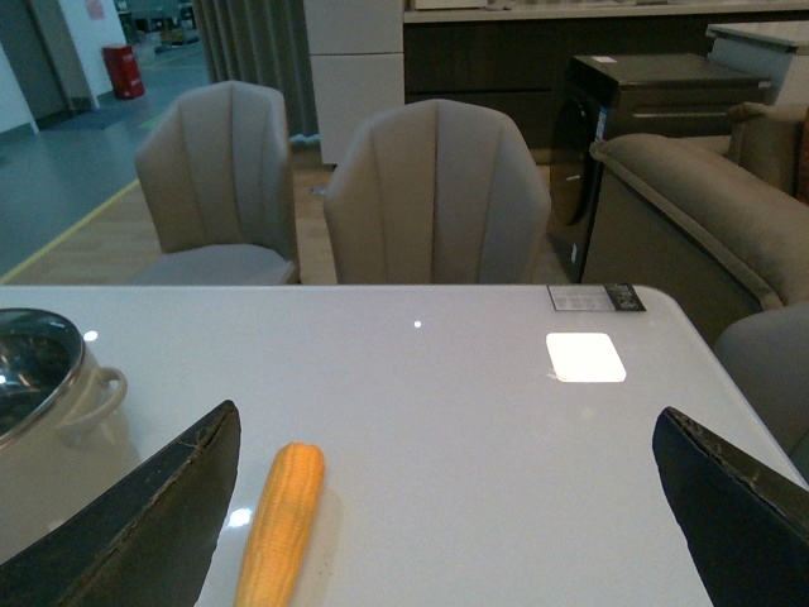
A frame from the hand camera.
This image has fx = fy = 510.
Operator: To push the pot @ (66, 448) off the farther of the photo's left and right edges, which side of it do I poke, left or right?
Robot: left
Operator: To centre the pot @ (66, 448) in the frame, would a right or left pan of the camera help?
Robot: left
